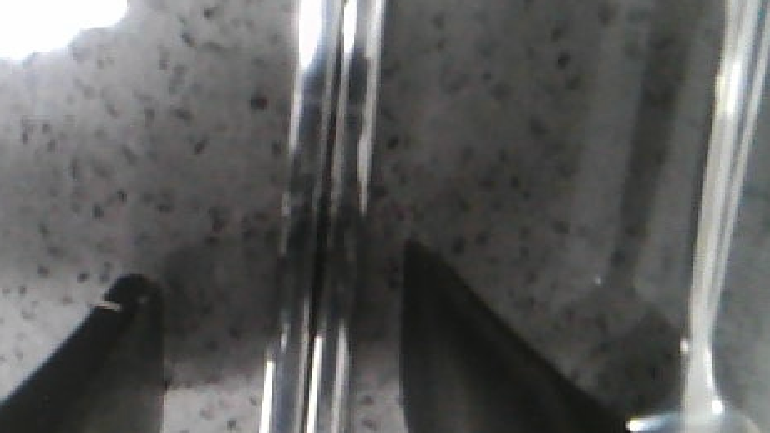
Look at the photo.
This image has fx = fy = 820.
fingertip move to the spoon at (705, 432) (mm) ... right by 71 / down by 30 / forward by 15
